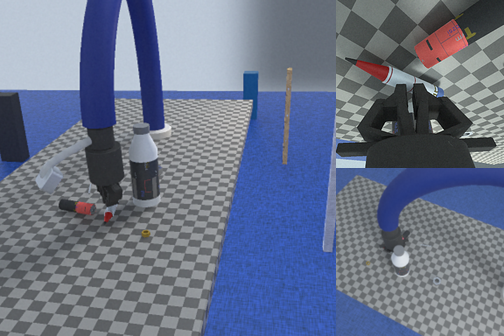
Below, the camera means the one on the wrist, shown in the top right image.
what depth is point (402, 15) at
approx. 8.7 cm
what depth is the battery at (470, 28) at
approx. 8.3 cm
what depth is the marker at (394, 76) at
approx. 11.0 cm
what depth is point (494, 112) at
approx. 23.3 cm
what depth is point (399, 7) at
approx. 8.2 cm
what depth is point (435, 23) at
approx. 9.6 cm
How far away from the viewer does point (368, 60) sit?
approx. 10.8 cm
